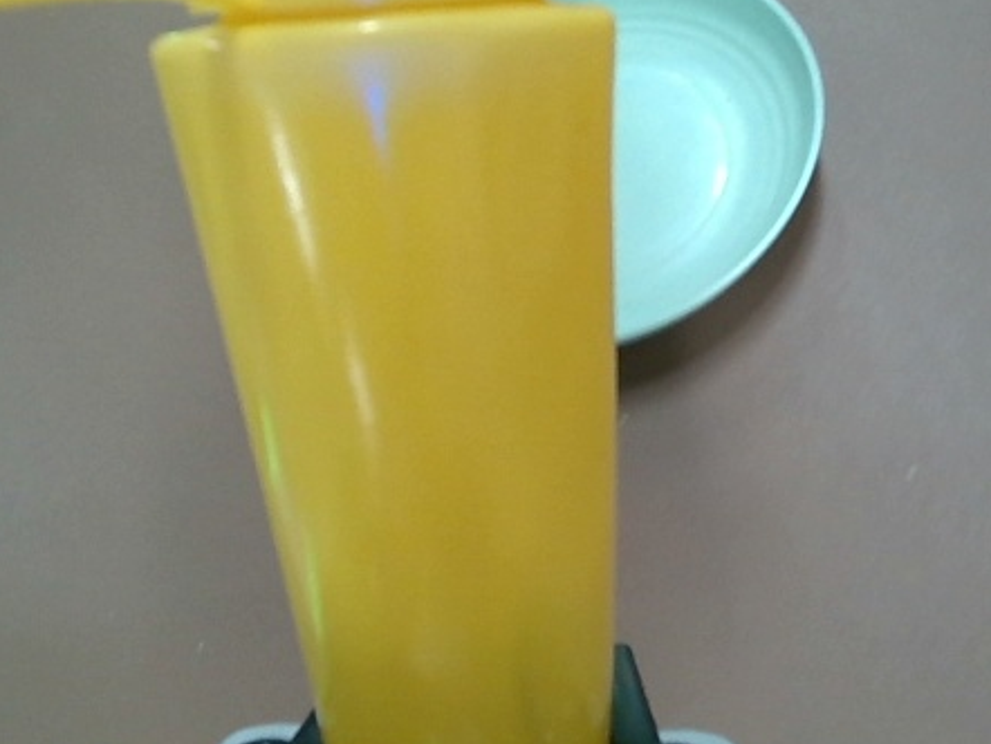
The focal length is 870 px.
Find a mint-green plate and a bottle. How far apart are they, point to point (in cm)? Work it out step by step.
Mint-green plate: pixel (718, 77), depth ~ 37.2 cm
Bottle: pixel (395, 133), depth ~ 6.9 cm
Offset across the image ~ 13.7 cm
Depth offset = 37.2 - 6.9 = 30.3 cm
Distance = sqrt(offset across the image**2 + depth offset**2) = sqrt(13.7**2 + 30.3**2) = 33.3 cm
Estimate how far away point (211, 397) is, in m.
0.395
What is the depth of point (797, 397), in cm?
31.3
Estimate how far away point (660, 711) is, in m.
0.284
